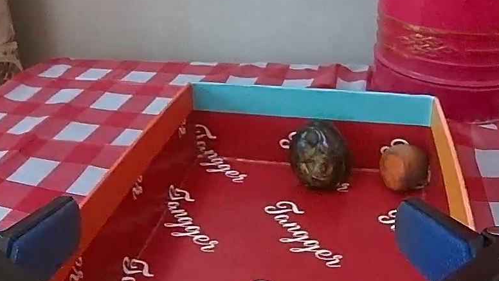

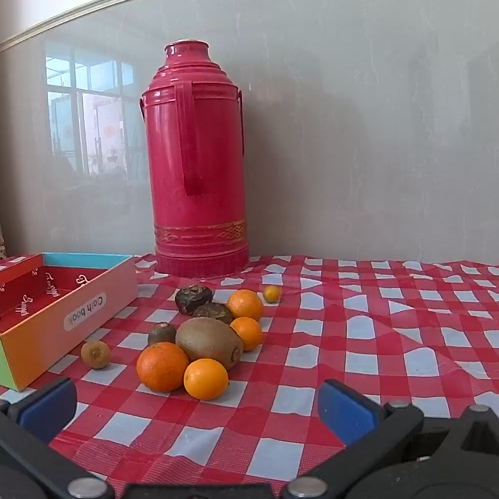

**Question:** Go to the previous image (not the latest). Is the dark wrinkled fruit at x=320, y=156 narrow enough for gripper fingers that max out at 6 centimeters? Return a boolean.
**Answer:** true

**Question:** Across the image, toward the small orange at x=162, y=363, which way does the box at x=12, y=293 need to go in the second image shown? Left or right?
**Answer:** right

